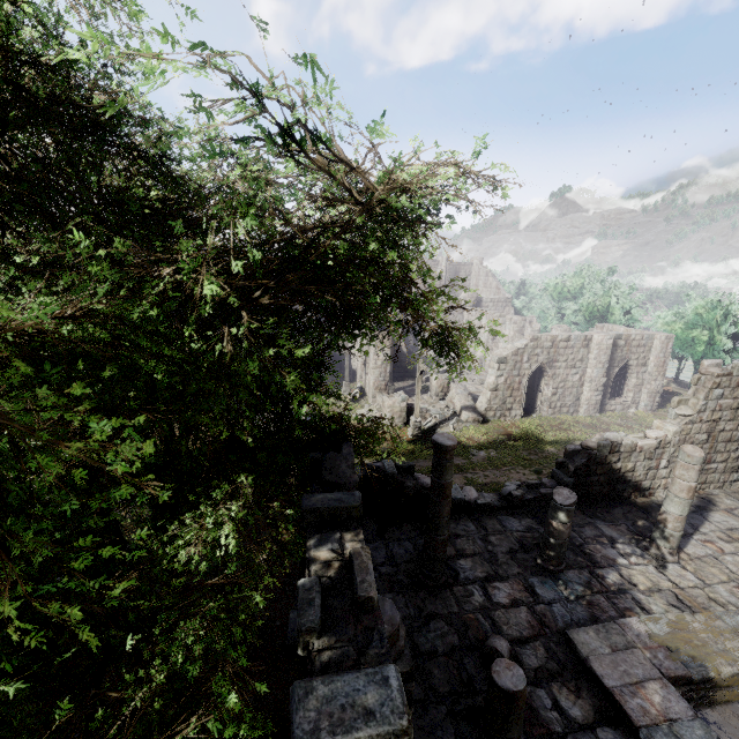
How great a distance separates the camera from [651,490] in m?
13.4

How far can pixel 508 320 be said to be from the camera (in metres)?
34.8

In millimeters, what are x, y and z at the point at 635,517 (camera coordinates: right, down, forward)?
(8869, 4944, 12312)

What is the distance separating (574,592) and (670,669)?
7.28ft

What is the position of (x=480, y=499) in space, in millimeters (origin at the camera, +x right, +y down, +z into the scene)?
(3770, 4395, 12500)

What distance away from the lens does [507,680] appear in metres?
5.89

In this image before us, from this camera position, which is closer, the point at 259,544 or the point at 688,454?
the point at 688,454

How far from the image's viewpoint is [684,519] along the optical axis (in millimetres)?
10109

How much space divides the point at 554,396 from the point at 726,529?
14414 mm

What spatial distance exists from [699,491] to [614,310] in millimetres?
27025

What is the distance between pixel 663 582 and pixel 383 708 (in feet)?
36.2

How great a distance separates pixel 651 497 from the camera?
13414mm

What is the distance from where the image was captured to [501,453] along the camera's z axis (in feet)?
66.9

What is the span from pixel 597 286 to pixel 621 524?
32.5 meters

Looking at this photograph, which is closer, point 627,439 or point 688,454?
point 688,454

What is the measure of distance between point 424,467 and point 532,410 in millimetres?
12174

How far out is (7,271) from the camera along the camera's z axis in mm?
3637

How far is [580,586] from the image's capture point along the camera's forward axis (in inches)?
376

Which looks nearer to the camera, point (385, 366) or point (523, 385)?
point (523, 385)

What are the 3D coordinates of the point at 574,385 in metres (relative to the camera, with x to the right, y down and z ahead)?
(14.34, 1.09, 25.84)

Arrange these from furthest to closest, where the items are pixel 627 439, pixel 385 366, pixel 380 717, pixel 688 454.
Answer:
pixel 385 366 → pixel 627 439 → pixel 688 454 → pixel 380 717

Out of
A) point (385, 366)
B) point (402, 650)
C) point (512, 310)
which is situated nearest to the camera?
point (402, 650)

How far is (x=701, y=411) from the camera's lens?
12.8 metres
